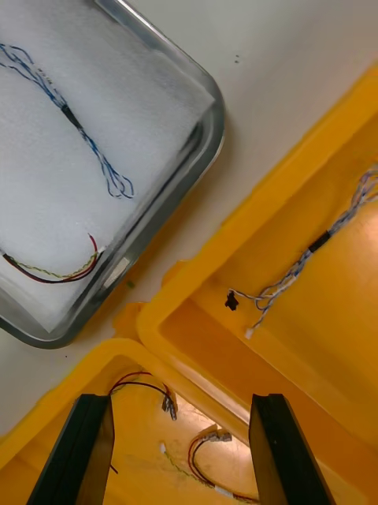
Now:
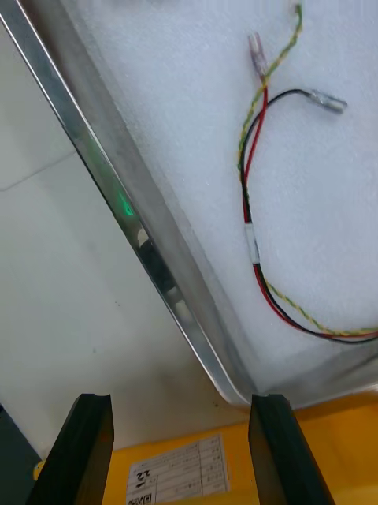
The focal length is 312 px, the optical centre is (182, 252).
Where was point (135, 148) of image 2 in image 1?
out of view
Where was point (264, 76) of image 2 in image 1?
out of view
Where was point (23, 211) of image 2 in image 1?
out of view
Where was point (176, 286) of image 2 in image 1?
out of view
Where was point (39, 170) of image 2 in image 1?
out of view
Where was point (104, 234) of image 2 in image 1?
out of view
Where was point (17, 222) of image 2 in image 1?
out of view
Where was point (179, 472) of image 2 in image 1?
hidden
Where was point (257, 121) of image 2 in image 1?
out of view
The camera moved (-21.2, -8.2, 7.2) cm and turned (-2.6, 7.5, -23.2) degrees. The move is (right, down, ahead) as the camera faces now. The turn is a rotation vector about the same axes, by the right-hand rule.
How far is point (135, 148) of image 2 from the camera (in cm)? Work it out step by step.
Same point in image 1: out of view, so can't triangulate
Depth: about 16.0 cm
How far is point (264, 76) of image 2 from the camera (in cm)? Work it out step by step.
Same point in image 1: out of view, so can't triangulate
Depth: about 14.4 cm
